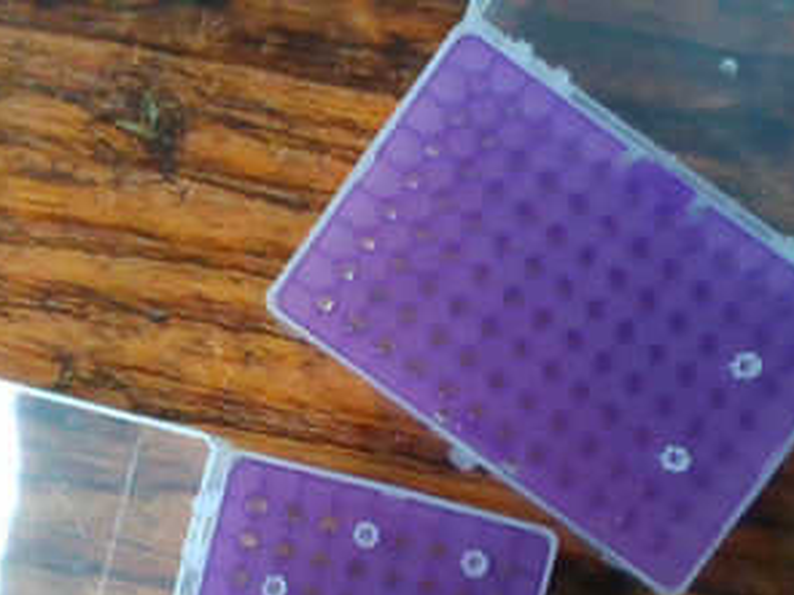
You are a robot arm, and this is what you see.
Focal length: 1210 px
(1) How far from the camera would you say the lighter purple holder @ (528, 273) is in centimetres? Use a full sentence.
Solution: The estimated depth of the lighter purple holder @ (528, 273) from the camera is 28.8 cm.
(2) What's your best estimate of how long the lighter purple holder @ (528, 273) is in centimetres? Use a full sentence.
Solution: The actual length of the lighter purple holder @ (528, 273) is close to 12.1 cm.
(3) Quick one: is the lighter purple holder @ (528, 273) under 5 cm wide? (yes/no)
Solution: no
(4) Measure how far the lighter purple holder @ (528, 273) and the darker purple rack @ (372, 588) are from each other. Answer in centimetres. Use a full sentence.
Solution: The distance of the lighter purple holder @ (528, 273) from the darker purple rack @ (372, 588) is about 8.3 cm.
